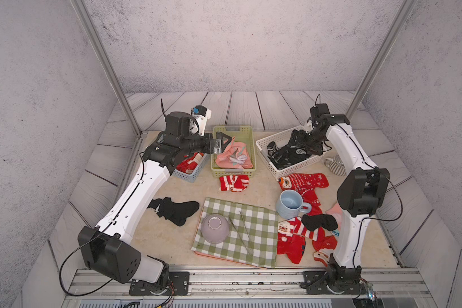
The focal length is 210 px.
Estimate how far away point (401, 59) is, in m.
0.834
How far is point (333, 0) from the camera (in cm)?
78.8
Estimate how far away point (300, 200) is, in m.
0.876
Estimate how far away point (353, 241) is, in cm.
60.4
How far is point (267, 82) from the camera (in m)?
1.043
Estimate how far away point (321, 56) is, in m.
0.946
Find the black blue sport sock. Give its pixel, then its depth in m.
(275, 154), 1.061 m
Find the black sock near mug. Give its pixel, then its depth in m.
(329, 222), 0.858 m
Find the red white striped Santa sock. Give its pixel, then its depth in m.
(312, 222), 0.876 m
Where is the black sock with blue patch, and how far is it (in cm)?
(177, 213), 92.3 cm
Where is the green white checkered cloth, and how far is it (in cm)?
(252, 237), 85.1 cm
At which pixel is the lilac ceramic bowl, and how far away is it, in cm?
(215, 227), 81.0 cm
